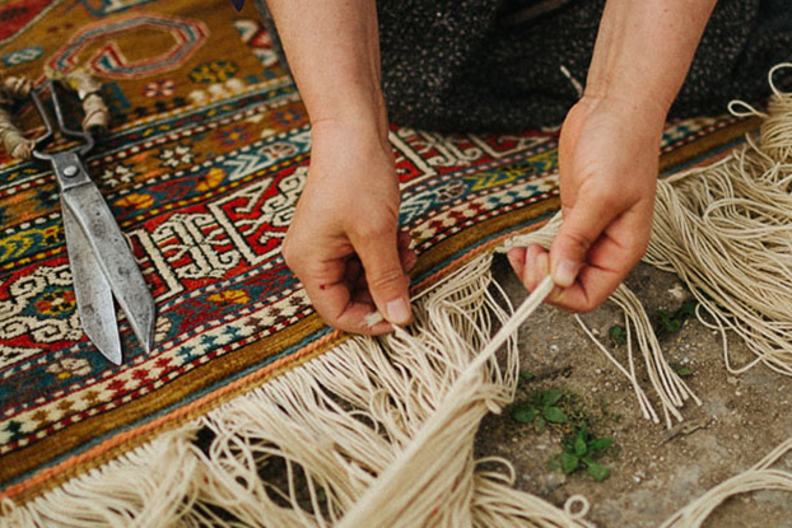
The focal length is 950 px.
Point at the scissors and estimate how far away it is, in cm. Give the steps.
Location: (80, 213)
Edges: (27, 80), (144, 350)
Size in pixels = sqrt((144 - 27)**2 + (350 - 80)**2) = 294 px
Actual size ~ 18.6 cm
Depth = focal length * actual size / size in pixels = 950 * 18.6 / 294 = 60.1 cm
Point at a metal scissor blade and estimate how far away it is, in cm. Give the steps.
Location: (113, 258)
Edges: (78, 186), (152, 350)
Size in pixels = sqrt((152 - 78)**2 + (350 - 186)**2) = 180 px
Actual size ~ 11.2 cm
Depth = focal length * actual size / size in pixels = 950 * 11.2 / 180 = 59.1 cm
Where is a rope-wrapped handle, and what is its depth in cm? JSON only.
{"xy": [22, 92], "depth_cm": 71.1}
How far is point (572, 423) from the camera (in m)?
0.536
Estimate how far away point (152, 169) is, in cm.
67.1
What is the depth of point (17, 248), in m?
0.613
